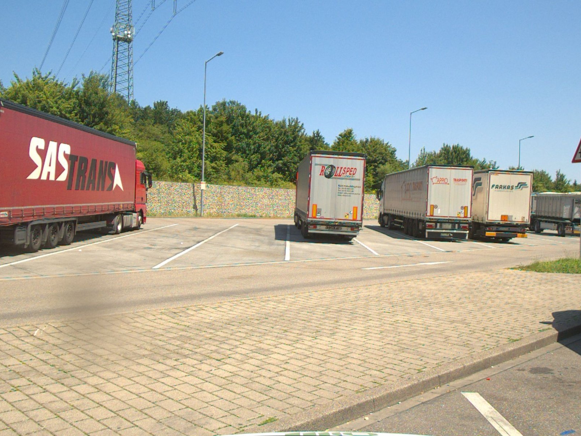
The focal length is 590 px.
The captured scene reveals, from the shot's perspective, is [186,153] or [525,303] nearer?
[525,303]

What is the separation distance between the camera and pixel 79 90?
44.3 m

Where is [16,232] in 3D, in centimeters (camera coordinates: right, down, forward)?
(-762, 38, 1642)

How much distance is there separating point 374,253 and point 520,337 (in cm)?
1605

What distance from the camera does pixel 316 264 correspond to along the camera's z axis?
17407 millimetres

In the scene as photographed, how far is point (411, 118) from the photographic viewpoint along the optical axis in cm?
6860

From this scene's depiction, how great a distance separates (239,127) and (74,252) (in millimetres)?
39926

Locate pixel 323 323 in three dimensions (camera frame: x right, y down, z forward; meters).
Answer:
(0.42, 1.27, 7.46)

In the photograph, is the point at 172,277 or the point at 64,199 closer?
the point at 172,277

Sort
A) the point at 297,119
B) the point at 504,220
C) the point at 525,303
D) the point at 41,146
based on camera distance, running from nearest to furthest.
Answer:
the point at 525,303 → the point at 41,146 → the point at 504,220 → the point at 297,119

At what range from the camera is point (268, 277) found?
1383cm

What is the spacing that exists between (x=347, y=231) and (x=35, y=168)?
1406 cm

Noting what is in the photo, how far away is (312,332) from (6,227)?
497 inches

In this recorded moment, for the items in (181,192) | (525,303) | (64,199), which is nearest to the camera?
(525,303)

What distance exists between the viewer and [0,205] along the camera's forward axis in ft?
50.3

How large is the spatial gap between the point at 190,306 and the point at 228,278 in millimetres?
5069

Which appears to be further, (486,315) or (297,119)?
(297,119)

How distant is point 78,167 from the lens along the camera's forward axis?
20664 millimetres

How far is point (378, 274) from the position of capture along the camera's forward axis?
14362 millimetres

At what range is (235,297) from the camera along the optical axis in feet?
33.1

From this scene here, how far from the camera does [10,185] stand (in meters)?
15.5

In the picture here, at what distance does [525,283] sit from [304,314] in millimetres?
6342

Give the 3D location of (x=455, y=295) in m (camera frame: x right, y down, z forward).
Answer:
(2.86, 1.29, 10.12)
